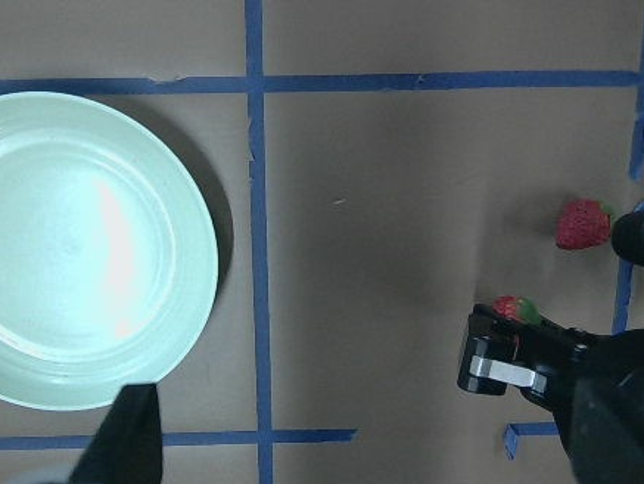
Q: is the camera less than 100 cm away from point <49, 186>
A: Yes
B: No
A: A: Yes
Q: closer to camera: point <179, 406> or point <70, 114>?
A: point <179, 406>
B: point <70, 114>
A: B: point <70, 114>
Q: What's the camera's distance to point <429, 424>?
A: 73.6 cm
B: 112.8 cm
C: 48.0 cm
D: 31.3 cm
A: C: 48.0 cm
Q: Looking at this photo, what's the depth of point <274, 161>?
A: 43.1 cm
B: 72.8 cm
A: A: 43.1 cm
Q: I'd like the distance from the camera to point <22, 465>.
A: 47.8 cm
B: 6.6 cm
C: 12.8 cm
D: 24.8 cm
A: A: 47.8 cm
